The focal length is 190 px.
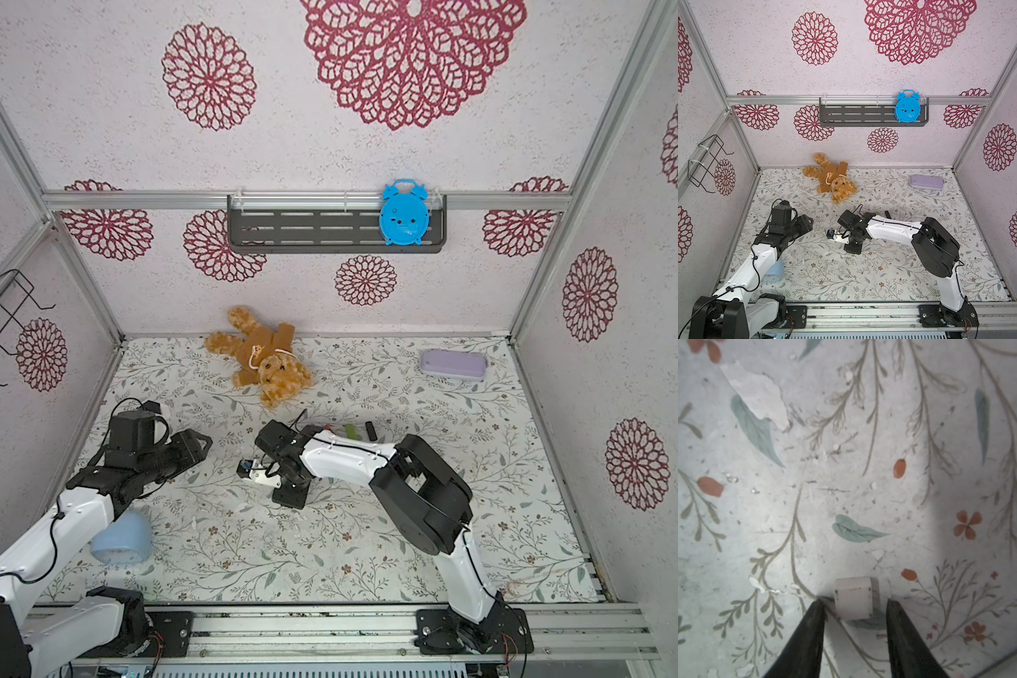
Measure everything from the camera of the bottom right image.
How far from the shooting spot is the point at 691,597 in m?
0.098

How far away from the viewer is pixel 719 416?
0.081 metres

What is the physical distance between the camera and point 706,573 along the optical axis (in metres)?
0.095

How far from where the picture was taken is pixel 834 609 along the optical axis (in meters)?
0.098

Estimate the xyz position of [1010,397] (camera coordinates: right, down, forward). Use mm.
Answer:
(70, -44, 77)

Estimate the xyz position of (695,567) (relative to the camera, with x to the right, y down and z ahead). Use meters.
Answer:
(-0.073, 0.026, 0.095)

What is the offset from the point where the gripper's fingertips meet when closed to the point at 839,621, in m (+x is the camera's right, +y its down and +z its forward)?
(-0.009, 0.006, 0.004)

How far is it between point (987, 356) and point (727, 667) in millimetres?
187

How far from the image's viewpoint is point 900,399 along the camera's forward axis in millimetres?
78

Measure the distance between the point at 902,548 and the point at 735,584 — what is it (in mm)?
84

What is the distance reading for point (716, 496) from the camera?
8.7cm

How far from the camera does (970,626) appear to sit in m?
0.100

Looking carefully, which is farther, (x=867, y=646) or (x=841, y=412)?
(x=867, y=646)

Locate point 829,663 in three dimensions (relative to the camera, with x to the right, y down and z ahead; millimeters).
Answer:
(-10, 79, 105)

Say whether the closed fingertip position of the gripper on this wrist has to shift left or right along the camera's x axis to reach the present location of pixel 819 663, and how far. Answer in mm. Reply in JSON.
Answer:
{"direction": "left", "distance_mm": 17}

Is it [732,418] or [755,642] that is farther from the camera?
[755,642]

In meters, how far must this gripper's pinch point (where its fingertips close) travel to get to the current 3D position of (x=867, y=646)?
0.023

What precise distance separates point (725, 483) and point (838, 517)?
0.052 metres

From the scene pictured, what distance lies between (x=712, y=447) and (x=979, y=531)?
0.127 meters

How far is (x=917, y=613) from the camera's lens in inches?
3.89

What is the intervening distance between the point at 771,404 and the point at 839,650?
11.7 cm

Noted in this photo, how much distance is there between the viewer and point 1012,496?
3.38 inches

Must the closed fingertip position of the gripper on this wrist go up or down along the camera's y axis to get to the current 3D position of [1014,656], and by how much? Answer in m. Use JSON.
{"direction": "down", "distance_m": 0.027}

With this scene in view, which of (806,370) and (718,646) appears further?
(718,646)

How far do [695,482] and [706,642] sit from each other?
0.258ft
